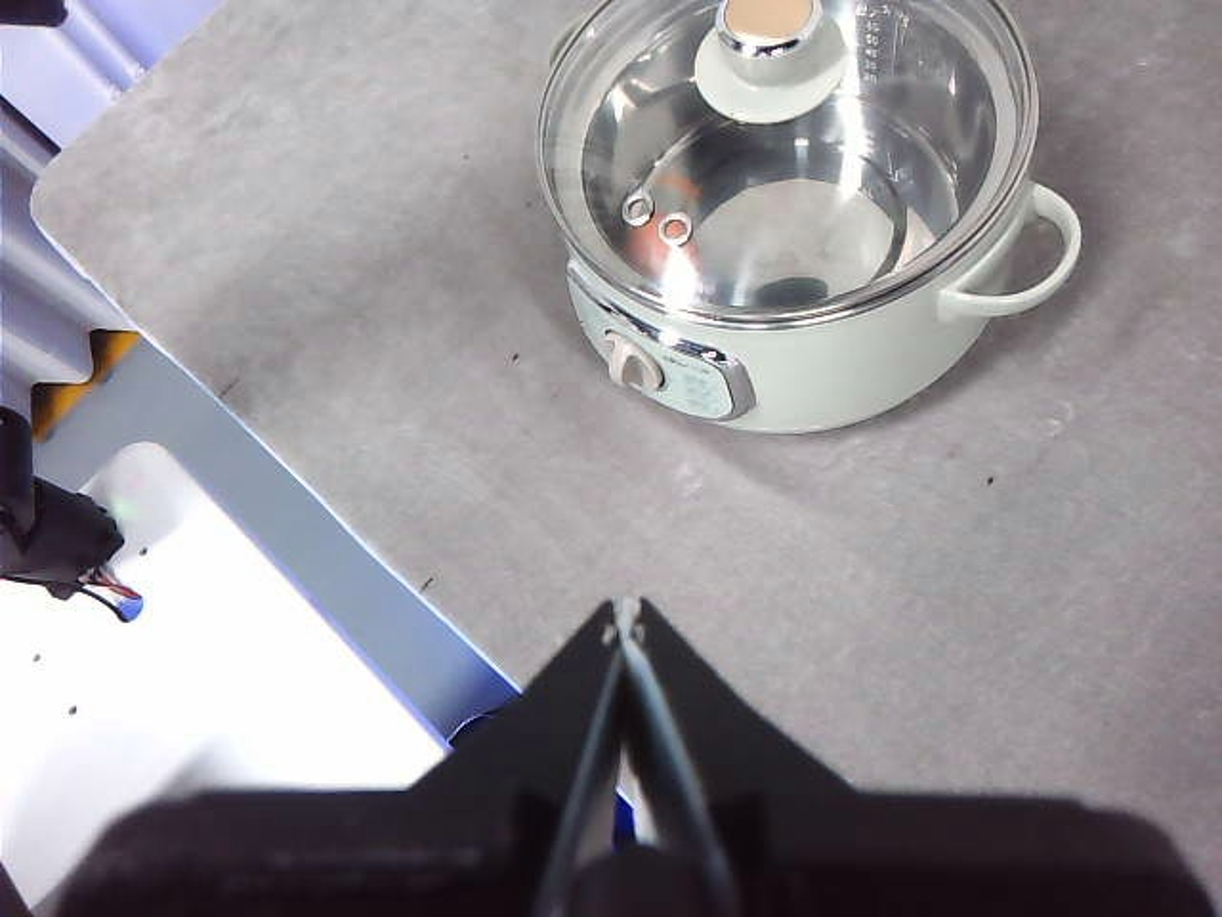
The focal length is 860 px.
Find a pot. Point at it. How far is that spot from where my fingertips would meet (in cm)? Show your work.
Where the fingertips would meet: pixel (625, 621), depth ≈ 13.4 cm
Pot: pixel (812, 392), depth ≈ 43.3 cm
Ahead = object depth - fingertip depth = 43.3 - 13.4 = 29.9 cm
Right of the fingertips ≈ 9.4 cm
Down from the fingertips ≈ -5.8 cm
Straight-line distance = √(ahead² + right² + down²) = √(29.9² + 9.4² + (-5.8)²) = 31.9 cm
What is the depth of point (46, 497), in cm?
66.2
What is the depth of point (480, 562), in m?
0.517
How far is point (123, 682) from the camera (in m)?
0.598
